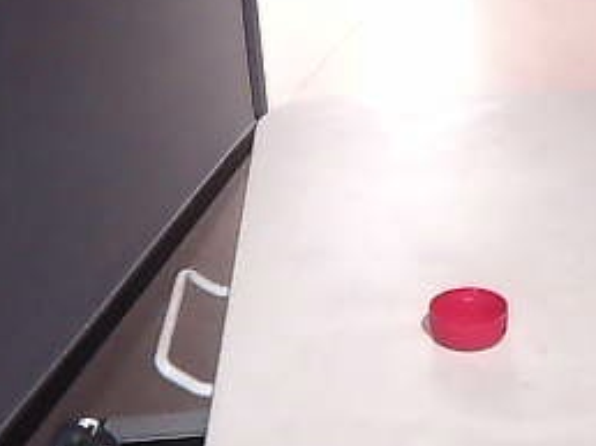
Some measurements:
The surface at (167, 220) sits 2.4 metres from the camera.
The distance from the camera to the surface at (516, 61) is 3.3 metres.
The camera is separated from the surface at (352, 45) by 3.5 metres.
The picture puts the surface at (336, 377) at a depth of 0.4 metres.
